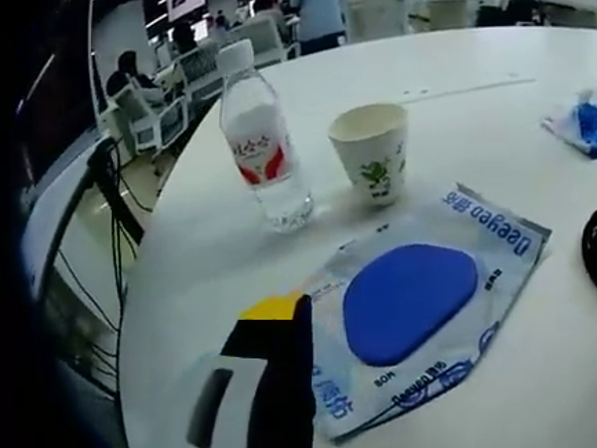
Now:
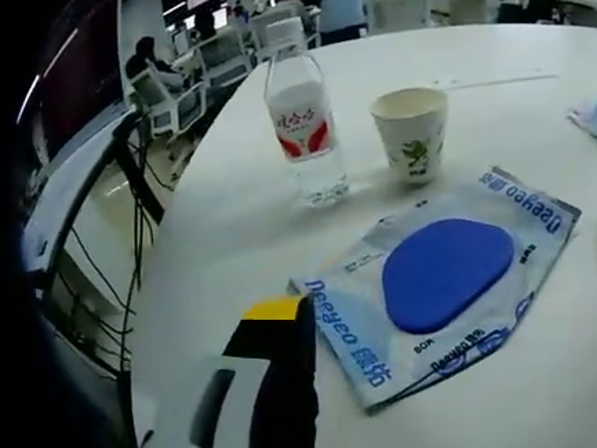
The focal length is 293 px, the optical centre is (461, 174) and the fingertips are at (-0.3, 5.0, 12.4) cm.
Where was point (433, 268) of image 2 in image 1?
[393, 297]
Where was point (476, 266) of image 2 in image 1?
[438, 294]
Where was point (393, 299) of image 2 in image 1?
[354, 331]
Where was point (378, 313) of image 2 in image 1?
[340, 345]
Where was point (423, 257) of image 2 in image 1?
[384, 285]
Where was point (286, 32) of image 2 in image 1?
[235, 57]
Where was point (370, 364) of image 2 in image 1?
[332, 396]
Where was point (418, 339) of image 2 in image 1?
[379, 372]
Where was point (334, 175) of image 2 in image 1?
[296, 199]
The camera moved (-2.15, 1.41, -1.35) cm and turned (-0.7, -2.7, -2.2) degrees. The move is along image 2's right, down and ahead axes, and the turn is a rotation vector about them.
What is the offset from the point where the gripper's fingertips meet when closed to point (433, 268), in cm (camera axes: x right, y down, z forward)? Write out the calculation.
Match in image 1: (393, 297)
Lens distortion: too large to triangulate
Depth ≈ 20.6 cm
Right of the camera ≈ -2.1 cm
Down from the camera ≈ 6.8 cm
Offset = (right, down, depth) − fingertips = (-2.1, 6.8, 20.6) − (-0.3, 5.0, 12.4) = (-1.8, 1.8, 8.2) cm
Between the fingers? no
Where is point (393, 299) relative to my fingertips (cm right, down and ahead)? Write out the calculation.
Match in image 1: (354, 331)
Lens distortion: too large to triangulate
Depth ≈ 18.5 cm
Right of the camera ≈ -4.7 cm
Down from the camera ≈ 8.6 cm
Offset = (right, down, depth) − fingertips = (-4.7, 8.6, 18.5) − (-0.3, 5.0, 12.4) = (-4.4, 3.6, 6.1) cm
Between the fingers? no
